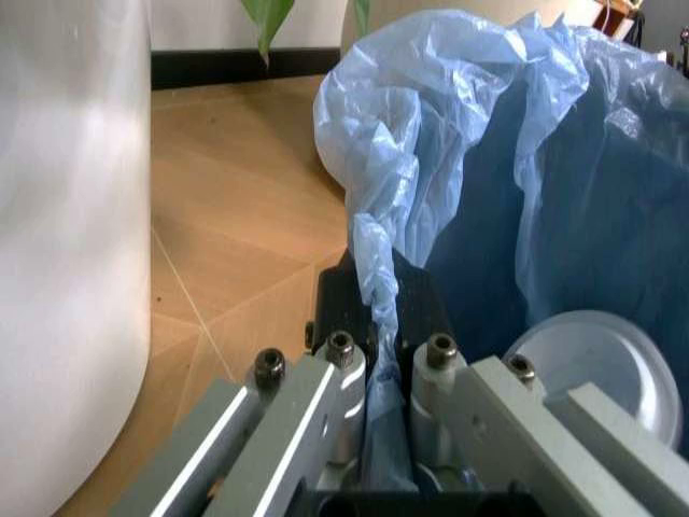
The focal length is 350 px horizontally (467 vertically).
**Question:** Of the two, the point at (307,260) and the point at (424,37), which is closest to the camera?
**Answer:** point at (424,37)

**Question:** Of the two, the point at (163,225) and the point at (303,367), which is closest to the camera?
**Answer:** point at (303,367)

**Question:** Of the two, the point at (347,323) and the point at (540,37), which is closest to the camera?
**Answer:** point at (347,323)

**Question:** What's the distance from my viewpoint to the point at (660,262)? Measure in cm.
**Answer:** 18.5

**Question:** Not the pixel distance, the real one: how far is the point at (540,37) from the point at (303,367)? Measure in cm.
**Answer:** 13.4

